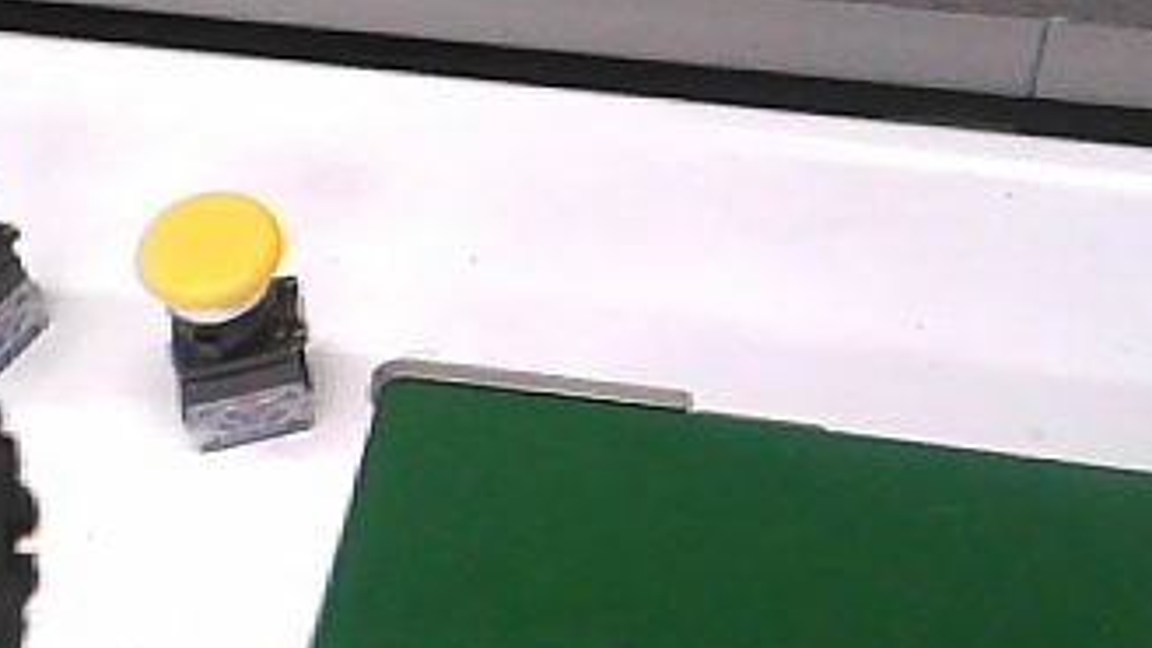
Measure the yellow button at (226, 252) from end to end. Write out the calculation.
Real size ≈ 3.7 cm
Endpoints: (138, 252), (281, 252)
Size in pixels = 281 - 138 = 143 px
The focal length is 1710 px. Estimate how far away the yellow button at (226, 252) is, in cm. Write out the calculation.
Depth = focal length · real size / size in pixels = 1710 · 3.7 / 143 = 44.2 cm
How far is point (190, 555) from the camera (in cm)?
46.8
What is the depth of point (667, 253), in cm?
53.9
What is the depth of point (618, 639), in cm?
37.9
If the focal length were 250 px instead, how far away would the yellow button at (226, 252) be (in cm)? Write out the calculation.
Depth = focal length · real size / size in pixels = 250 · 3.7 / 143 = 6.5 cm
